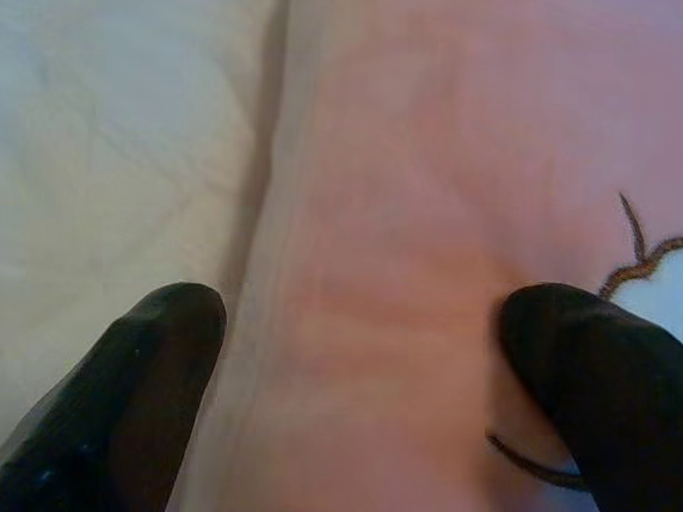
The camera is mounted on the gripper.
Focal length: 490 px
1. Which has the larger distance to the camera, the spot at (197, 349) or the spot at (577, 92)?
the spot at (577, 92)
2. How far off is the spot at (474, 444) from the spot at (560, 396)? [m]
0.019m
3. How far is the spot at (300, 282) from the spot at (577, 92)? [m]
0.089m
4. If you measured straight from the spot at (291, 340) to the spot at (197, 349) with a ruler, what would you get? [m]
0.019m
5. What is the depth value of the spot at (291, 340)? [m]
0.098m
